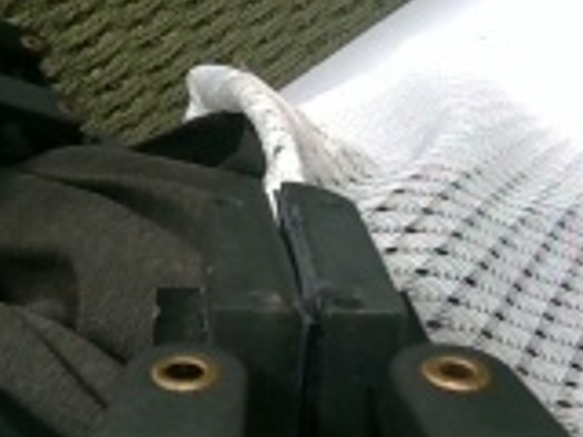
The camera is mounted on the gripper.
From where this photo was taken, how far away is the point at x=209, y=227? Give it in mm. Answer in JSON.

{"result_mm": 101}

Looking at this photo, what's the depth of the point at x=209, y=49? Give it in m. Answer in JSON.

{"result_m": 0.359}

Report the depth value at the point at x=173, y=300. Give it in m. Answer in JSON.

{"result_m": 0.095}

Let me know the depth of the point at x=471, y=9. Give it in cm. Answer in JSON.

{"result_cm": 41.1}

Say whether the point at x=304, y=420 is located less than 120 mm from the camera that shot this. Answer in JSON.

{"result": true}

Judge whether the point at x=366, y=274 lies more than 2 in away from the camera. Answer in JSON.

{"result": true}

